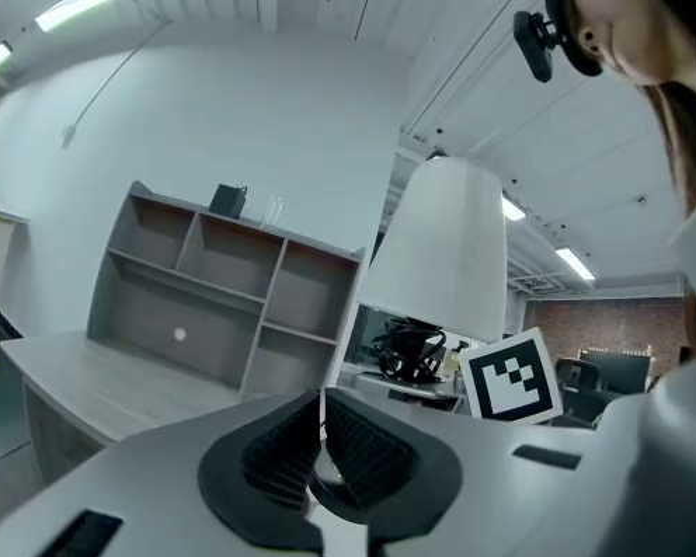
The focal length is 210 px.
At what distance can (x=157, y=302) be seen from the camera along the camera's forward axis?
59.4 centimetres

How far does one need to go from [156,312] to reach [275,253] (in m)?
0.507

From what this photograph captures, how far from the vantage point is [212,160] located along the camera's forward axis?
0.717m

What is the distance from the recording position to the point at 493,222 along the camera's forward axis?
0.612 feet

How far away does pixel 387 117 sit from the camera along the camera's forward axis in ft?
3.243

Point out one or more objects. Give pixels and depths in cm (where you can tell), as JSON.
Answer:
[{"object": "table", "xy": [105, 368]}, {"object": "shade", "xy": [444, 263], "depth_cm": 17.1}]

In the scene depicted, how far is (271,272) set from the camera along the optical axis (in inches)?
28.55

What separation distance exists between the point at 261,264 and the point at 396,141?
89.4cm

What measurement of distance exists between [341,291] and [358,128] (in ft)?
2.602

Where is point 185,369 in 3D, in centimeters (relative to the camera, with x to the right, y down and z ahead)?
(-56.2, 31.9, 57.6)

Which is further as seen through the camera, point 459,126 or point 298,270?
point 459,126

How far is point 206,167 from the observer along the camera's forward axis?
2.322 feet

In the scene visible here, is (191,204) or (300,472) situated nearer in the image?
(300,472)

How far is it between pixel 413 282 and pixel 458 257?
4.4cm

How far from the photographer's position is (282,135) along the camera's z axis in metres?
0.810

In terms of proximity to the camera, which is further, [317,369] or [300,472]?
[317,369]

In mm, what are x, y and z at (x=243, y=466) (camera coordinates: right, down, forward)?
(-28, 53, 42)

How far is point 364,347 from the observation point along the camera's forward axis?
11.551ft
